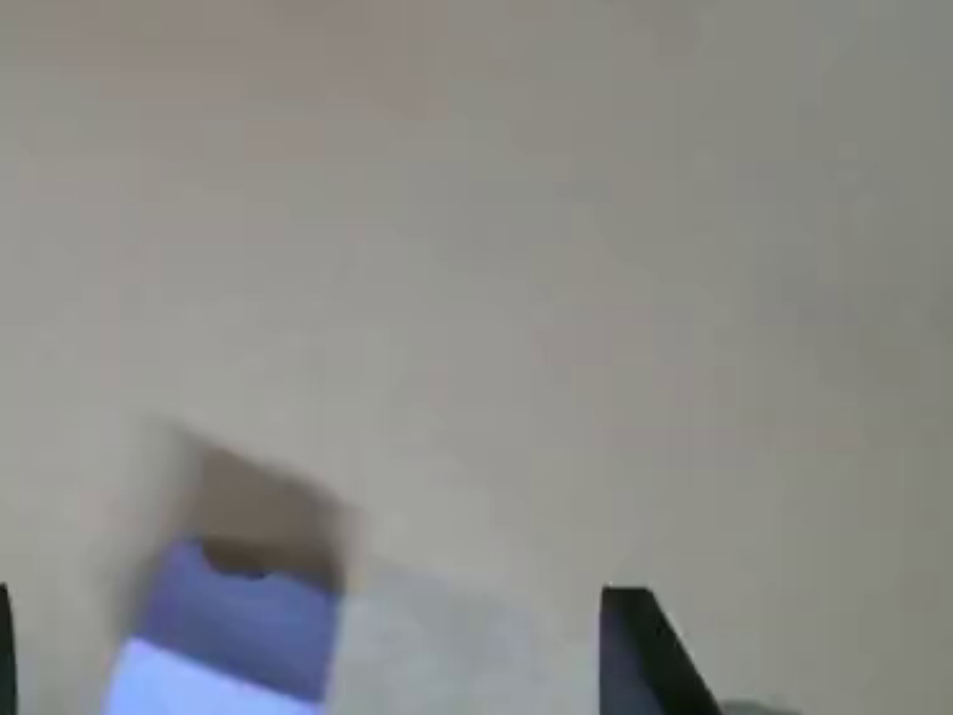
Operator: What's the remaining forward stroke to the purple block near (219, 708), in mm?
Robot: Estimated 120 mm.
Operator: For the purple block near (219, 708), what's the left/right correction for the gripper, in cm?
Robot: Approximately 3.6 cm to the left.
